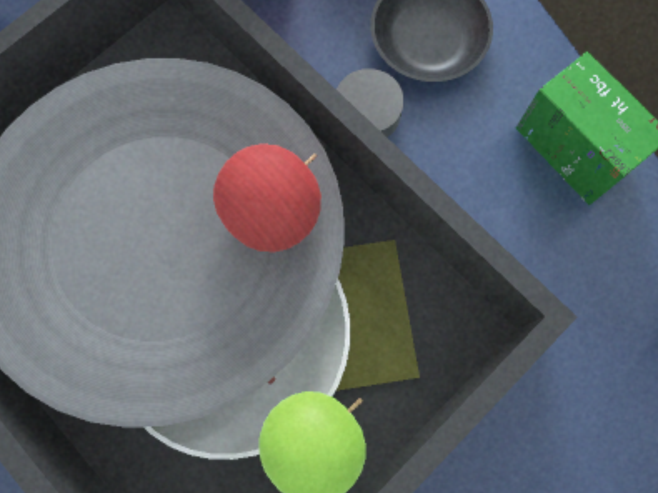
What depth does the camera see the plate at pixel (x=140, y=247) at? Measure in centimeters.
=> Roughly 45.7 cm
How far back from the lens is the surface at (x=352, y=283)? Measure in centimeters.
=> Roughly 49.4 cm
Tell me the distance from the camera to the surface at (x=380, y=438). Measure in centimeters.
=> Roughly 47.4 cm
